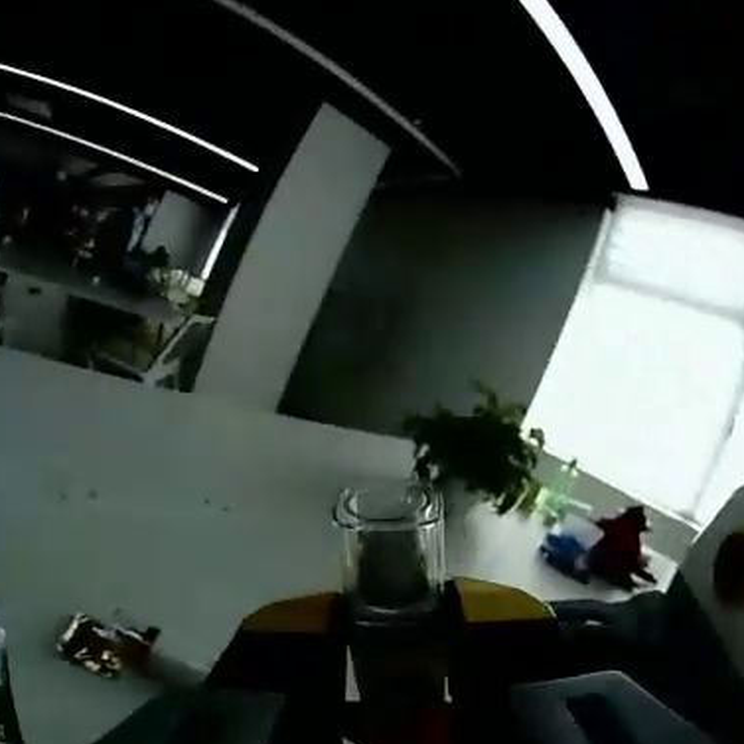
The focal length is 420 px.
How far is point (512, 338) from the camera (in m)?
2.728
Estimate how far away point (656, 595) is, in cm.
13.7
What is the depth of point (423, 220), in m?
3.485
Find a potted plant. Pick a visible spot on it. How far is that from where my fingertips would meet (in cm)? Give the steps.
Where the fingertips would meet: pixel (385, 554), depth ≈ 12.4 cm
Potted plant: pixel (478, 452), depth ≈ 100.5 cm
Forward = object depth − fingertip depth = 100.5 − 12.4 = 88.1 cm
Right of the fingertips ≈ 21.0 cm
Down from the fingertips ≈ 9.5 cm
Total distance = √(forward² + right² + down²) = √(88.1² + 21.0² + 9.5²) = 91.1 cm
